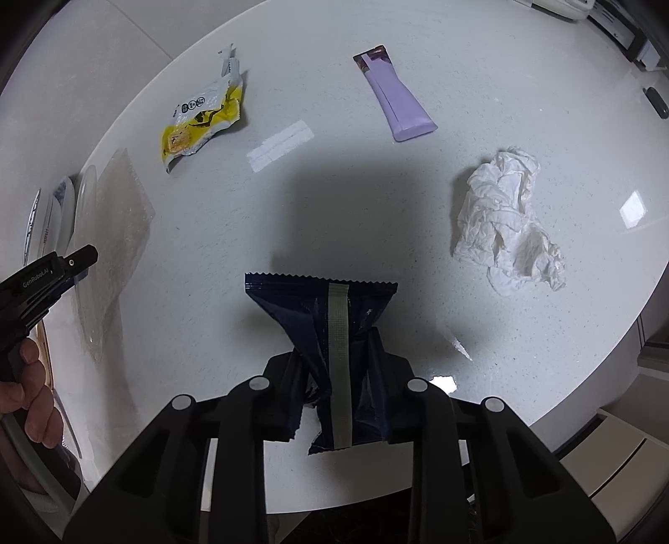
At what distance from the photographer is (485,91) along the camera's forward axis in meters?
0.131

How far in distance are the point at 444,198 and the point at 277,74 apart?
0.175 m

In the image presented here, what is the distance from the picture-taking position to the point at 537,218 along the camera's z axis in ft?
0.357

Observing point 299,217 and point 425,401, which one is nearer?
point 425,401

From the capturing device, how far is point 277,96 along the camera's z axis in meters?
0.164

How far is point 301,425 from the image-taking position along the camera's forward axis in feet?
0.446

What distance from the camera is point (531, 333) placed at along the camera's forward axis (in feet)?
0.374

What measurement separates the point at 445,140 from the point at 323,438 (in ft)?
0.574

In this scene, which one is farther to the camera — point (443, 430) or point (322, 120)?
point (322, 120)

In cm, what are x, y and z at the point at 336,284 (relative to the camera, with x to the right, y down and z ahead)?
(-0.2, 0.5, 10.5)

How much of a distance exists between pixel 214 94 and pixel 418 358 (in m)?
0.264

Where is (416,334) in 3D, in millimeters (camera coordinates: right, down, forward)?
(39, 32, 128)

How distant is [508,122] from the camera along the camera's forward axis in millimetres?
126

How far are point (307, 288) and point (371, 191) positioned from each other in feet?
0.234

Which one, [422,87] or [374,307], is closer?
[374,307]

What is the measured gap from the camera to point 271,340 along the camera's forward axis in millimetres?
144

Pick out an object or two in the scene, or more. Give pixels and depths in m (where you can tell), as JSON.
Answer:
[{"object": "purple wrapper", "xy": [402, 105], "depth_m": 0.137}, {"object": "dark blue snack wrapper", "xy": [322, 306], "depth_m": 0.102}, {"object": "crumpled white tissue", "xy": [506, 222], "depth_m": 0.099}, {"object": "white paper strip", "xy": [280, 144], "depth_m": 0.157}, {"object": "white round table", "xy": [544, 63]}, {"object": "yellow snack wrapper", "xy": [201, 121], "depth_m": 0.159}]

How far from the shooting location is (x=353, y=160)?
145 millimetres
